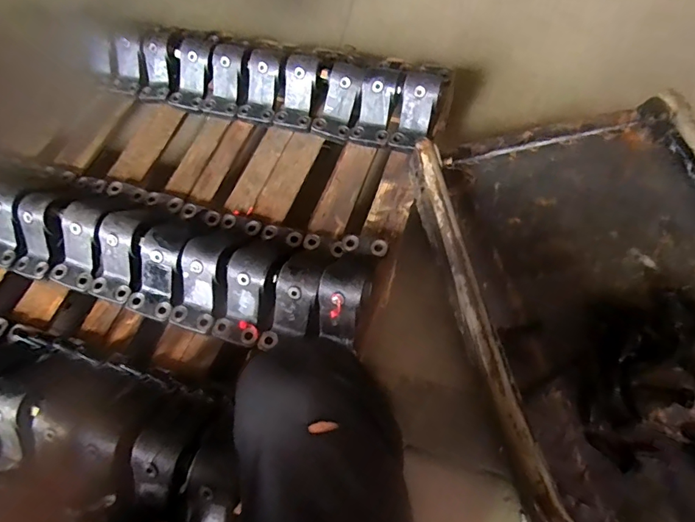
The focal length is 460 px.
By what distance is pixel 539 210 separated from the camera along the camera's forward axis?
0.778 metres

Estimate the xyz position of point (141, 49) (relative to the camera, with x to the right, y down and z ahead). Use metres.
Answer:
(-0.468, -0.479, 1.034)

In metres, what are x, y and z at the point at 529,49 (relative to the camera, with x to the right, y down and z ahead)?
(0.479, -0.557, 1.202)

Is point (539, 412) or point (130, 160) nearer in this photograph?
point (539, 412)

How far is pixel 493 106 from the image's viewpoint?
1108 mm

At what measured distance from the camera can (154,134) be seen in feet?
3.252

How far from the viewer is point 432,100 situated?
2.864ft

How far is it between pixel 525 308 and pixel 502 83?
693mm

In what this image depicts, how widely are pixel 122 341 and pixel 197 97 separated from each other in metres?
0.563

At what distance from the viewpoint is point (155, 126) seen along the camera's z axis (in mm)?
993

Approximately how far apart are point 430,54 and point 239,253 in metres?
0.865

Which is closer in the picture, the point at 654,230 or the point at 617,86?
the point at 654,230

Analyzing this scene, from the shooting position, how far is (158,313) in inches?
30.77

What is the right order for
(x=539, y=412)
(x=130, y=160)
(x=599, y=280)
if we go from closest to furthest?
(x=539, y=412) → (x=599, y=280) → (x=130, y=160)

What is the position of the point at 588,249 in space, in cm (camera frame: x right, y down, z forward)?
(38.7, -1.9, 73.3)

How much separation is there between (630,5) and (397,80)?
828mm

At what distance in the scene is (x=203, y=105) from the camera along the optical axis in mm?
1019

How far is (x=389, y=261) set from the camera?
0.800 metres

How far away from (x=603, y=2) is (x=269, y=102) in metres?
0.982

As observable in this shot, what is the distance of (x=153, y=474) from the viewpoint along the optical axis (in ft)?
1.977

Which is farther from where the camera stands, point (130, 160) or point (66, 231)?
point (130, 160)

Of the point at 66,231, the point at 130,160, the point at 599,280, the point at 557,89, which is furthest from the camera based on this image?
the point at 557,89

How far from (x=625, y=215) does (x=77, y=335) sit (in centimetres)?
95.8
